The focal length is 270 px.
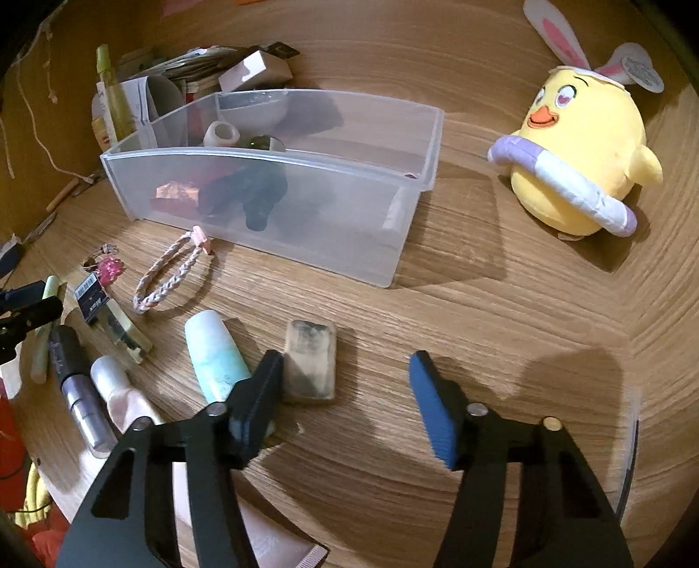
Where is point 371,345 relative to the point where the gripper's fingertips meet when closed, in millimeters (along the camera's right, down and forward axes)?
(13, -9, 6)

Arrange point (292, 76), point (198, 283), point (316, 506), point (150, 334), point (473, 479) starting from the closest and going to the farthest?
point (473, 479), point (316, 506), point (150, 334), point (198, 283), point (292, 76)

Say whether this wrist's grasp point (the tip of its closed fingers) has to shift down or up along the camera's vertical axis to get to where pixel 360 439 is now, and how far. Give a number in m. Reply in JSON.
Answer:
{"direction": "down", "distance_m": 0.029}

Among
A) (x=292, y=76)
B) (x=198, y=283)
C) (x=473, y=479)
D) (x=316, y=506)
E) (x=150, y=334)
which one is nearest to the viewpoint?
(x=473, y=479)

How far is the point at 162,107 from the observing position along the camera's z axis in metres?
0.22

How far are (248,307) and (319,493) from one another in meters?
0.10

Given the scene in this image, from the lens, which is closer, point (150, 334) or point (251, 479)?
point (251, 479)

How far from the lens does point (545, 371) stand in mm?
123

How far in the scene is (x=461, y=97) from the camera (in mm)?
245

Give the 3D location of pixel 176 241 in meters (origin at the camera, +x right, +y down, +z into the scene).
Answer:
(-0.122, -0.036, 0.167)

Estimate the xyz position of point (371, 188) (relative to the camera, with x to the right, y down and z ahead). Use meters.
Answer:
(0.011, -0.042, 0.105)

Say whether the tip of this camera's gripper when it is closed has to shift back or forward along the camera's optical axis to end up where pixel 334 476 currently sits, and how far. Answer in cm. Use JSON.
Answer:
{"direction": "back", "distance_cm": 3.5}

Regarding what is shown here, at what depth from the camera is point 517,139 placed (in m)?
0.16

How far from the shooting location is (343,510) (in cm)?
8.5

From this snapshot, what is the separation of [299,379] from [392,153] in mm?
219

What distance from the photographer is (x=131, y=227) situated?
193mm

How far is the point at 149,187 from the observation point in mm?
154

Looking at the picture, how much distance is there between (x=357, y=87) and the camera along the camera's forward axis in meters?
0.28

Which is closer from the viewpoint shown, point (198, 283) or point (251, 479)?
point (251, 479)

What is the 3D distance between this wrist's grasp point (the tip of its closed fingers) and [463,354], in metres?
0.06

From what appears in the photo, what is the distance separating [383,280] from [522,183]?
164 millimetres

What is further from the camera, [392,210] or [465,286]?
[465,286]

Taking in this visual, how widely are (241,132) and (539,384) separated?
1.199 feet

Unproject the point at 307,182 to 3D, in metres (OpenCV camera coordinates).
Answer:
(-0.016, -0.048, 0.114)

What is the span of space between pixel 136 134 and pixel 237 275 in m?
0.18

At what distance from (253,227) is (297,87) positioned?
28.9 cm

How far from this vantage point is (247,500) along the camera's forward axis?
0.274ft
